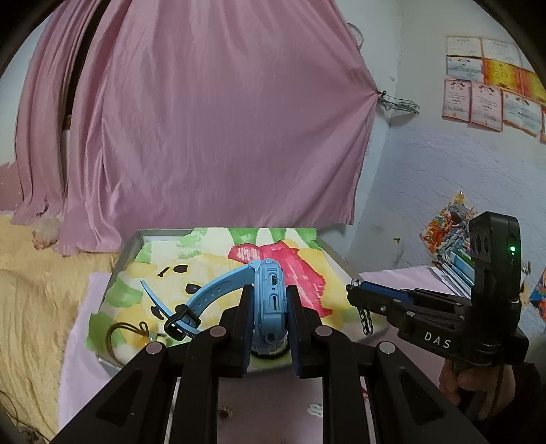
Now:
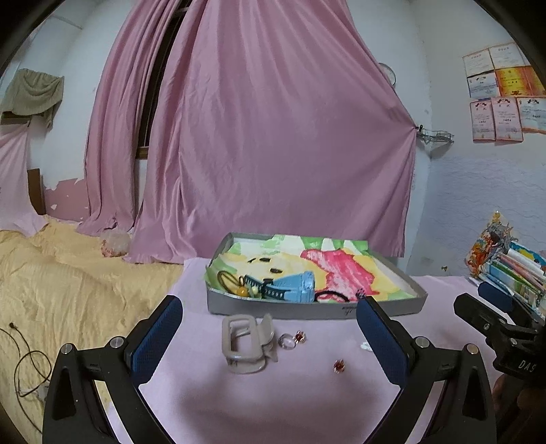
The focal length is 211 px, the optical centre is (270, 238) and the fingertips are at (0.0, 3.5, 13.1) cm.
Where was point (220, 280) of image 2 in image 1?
[109, 344]
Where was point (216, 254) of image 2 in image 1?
[115, 274]
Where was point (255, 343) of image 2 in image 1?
out of view
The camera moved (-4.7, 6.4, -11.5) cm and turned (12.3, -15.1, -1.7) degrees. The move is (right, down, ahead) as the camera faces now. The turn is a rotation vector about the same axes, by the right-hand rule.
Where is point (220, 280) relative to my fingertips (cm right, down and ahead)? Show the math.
Match in image 1: (109, 344)
Lens distortion: too large to triangulate
Estimated depth: about 24.9 cm
Right of the camera: about -6.0 cm
Down from the camera: about 5.2 cm
From the fingertips = (right, down, depth) - fingertips = (-6.0, 5.2, 24.9) - (0.0, 3.5, 13.1) = (-6.0, 1.7, 11.8) cm
Would the fingertips close on that exact spot? no
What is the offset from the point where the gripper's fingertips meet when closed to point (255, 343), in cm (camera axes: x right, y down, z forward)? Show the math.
Match in image 1: out of view, so can't triangulate
Estimated depth: about 17.6 cm
Right of the camera: about -1.3 cm
Down from the camera: about 9.7 cm
From the fingertips = (right, down, depth) - fingertips = (-1.3, 9.7, 17.6) - (0.0, 3.5, 13.1) = (-1.3, 6.2, 4.5) cm
Would the fingertips close on that exact spot? no
